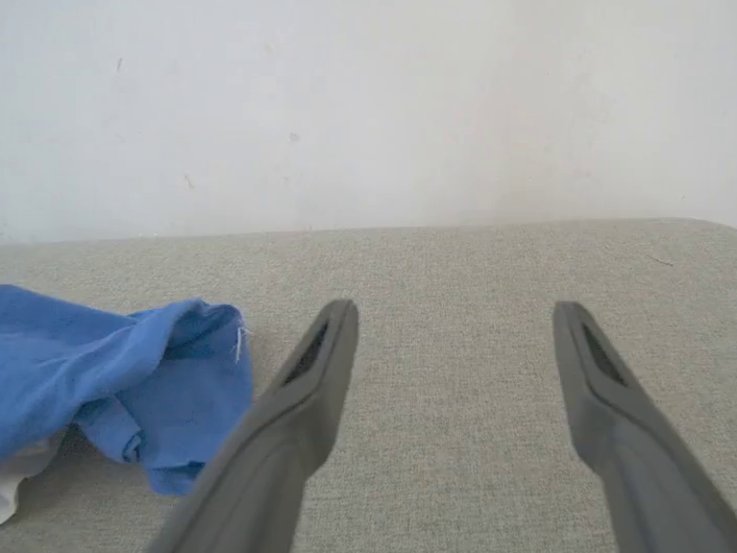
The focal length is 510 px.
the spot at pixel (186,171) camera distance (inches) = 23.0
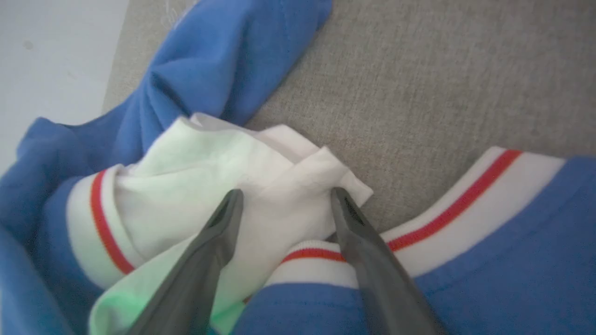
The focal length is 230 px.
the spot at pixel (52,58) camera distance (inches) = 10.8
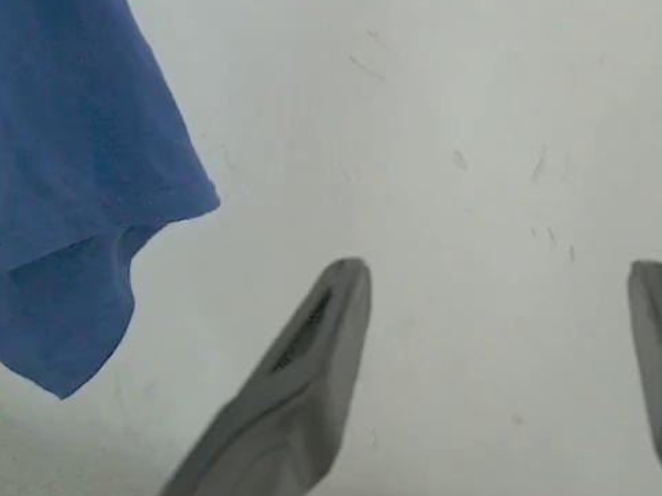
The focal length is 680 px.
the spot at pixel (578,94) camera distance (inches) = 17.9
